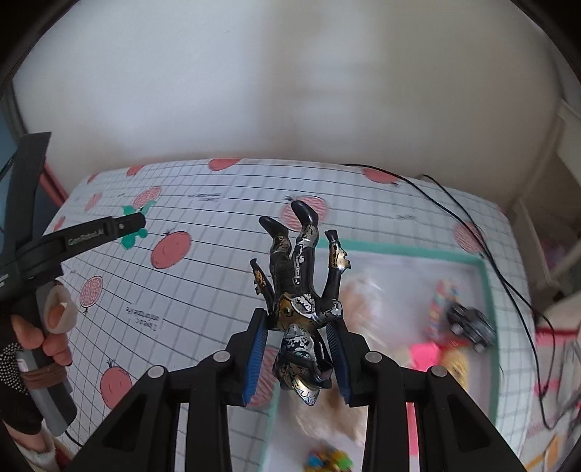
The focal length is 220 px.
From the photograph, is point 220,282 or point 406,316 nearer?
point 406,316

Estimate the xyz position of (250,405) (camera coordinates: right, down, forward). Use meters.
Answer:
(-0.042, 0.146, 0.177)

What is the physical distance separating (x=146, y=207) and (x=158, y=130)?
0.844 ft

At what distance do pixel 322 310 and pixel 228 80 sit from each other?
0.440 meters

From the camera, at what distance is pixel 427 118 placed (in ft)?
0.944

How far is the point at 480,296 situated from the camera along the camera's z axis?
0.198m

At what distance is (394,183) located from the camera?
1.072ft

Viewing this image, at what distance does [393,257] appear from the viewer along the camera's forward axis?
9.38 inches

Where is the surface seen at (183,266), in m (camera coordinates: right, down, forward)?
(-0.146, 0.015, 0.271)

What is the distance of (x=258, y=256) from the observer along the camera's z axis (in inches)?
10.65

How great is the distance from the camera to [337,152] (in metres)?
0.409

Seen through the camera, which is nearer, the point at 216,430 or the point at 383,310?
the point at 216,430

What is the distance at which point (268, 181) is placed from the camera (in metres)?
0.348

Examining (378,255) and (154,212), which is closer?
(378,255)

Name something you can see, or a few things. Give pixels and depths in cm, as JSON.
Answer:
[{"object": "dark toy car", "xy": [470, 323], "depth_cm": 16.1}, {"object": "teal-rimmed box", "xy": [418, 252], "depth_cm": 22.7}]

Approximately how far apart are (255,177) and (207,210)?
9.8 centimetres

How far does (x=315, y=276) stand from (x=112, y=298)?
0.983ft

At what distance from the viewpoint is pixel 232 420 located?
0.168m
